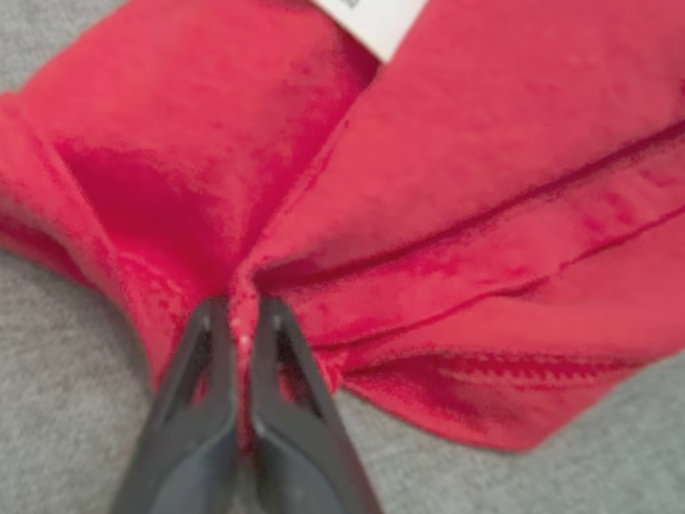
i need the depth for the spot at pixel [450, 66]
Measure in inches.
Close to 4.4 in.

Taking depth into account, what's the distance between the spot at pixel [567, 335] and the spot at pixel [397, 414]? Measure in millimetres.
approx 32 mm

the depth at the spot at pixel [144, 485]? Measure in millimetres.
Maybe 66 mm.

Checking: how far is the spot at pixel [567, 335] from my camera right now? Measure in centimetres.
The depth is 11.6 cm.

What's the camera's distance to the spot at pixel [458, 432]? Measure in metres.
The depth is 0.110 m.

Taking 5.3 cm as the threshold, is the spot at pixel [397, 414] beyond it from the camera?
Yes.

